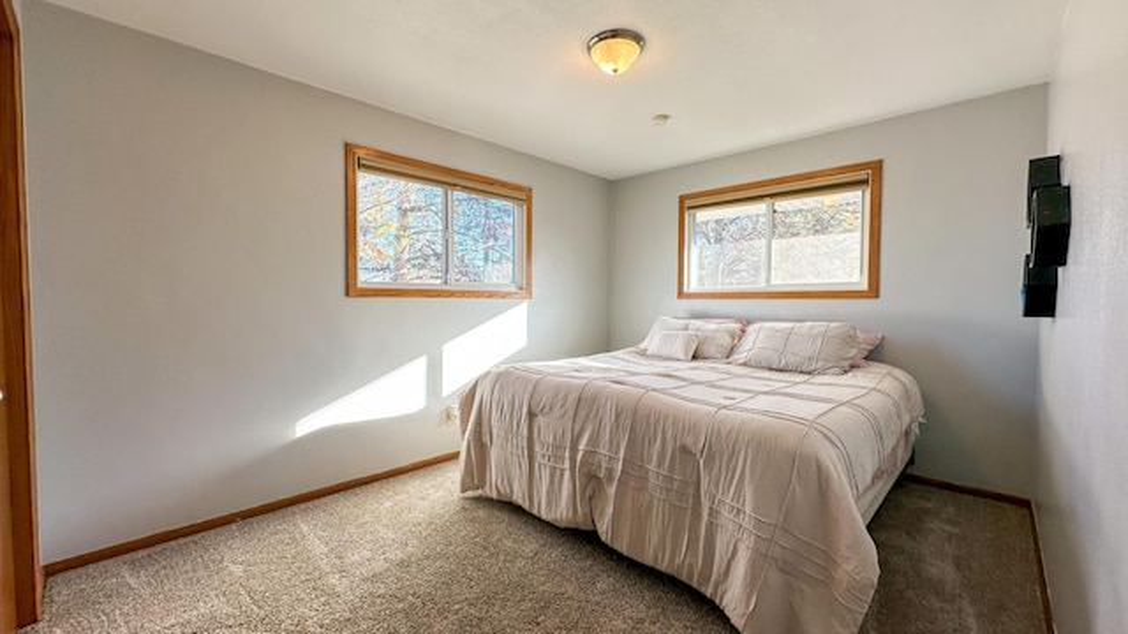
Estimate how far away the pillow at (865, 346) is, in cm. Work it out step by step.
Edge pixels: (861, 329), (856, 367)
True size ≈ 24.4 cm
Size in the image = √((861 − 856)² + (367 − 329)²) = 38 px
Focal length ≈ 460 px
Depth = focal length × true size / size in the image = 460 × 24.4 / 38 = 295.4 cm
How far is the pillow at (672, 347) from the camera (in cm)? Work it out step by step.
Edge pixels: (648, 343), (697, 346)
True size ≈ 35.9 cm
Size in the image = √((697 − 648)² + (346 − 343)²) = 49 px
Depth = focal length × true size / size in the image = 460 × 35.9 / 49 = 337.0 cm
